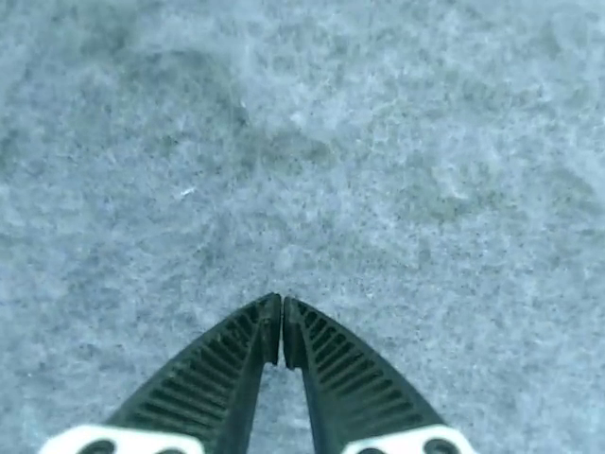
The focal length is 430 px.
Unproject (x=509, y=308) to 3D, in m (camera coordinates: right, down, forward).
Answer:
(0.061, 0.025, 0.132)

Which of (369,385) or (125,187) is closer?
(369,385)

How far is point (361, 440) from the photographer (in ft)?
0.248

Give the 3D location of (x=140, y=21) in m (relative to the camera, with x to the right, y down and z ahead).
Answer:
(-0.060, -0.072, 0.150)

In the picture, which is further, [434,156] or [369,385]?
[434,156]

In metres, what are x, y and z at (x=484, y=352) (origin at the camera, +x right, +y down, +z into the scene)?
(0.052, 0.038, 0.130)

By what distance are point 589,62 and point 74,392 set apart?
0.198 m

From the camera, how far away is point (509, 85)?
14.3 centimetres

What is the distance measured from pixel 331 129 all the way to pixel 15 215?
0.352 ft

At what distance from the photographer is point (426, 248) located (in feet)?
0.444

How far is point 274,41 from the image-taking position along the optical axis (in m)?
0.147

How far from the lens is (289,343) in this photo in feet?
0.369

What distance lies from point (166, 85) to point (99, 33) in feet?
0.104

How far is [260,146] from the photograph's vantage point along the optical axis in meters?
0.142

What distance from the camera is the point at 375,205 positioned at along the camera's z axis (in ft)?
0.452

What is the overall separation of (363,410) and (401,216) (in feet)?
0.227

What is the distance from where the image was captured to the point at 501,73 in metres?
0.144

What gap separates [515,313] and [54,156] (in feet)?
0.517

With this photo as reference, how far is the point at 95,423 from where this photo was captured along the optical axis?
0.426ft

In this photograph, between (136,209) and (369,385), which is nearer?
(369,385)

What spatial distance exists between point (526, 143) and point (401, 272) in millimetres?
60
